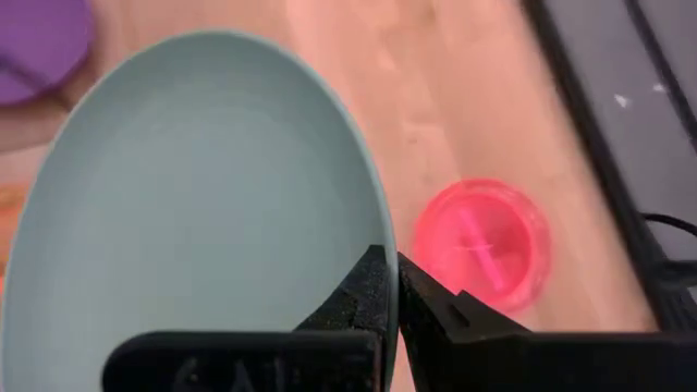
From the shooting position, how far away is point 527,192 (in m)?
0.418

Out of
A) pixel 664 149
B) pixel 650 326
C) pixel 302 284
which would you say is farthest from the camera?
pixel 664 149

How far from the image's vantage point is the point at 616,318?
0.395 meters

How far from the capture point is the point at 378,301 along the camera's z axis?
0.070m

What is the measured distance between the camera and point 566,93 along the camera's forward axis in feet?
1.419

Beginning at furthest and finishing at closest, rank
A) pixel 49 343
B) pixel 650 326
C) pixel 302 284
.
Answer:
pixel 650 326, pixel 49 343, pixel 302 284

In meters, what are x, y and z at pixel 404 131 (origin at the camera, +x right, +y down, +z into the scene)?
(0.064, -0.080, 0.425)

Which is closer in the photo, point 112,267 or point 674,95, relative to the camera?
point 112,267

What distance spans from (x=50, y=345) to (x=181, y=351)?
0.174 meters

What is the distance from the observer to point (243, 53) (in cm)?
13.8

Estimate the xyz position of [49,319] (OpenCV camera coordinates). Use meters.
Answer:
(-0.137, 0.055, 0.158)

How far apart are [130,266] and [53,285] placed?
35mm

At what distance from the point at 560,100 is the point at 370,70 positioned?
24.1 centimetres

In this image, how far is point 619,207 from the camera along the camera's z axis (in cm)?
40.9

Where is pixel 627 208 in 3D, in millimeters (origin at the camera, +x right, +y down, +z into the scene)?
(322, 12, 407)

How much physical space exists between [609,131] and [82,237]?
535 millimetres

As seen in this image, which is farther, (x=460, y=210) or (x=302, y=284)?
(x=460, y=210)

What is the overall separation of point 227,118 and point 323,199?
5.7cm

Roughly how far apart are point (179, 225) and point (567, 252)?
0.416 metres

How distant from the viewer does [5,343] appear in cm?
14.9

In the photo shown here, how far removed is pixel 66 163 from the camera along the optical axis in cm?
16.2

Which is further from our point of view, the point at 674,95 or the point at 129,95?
the point at 674,95

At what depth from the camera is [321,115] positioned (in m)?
0.128
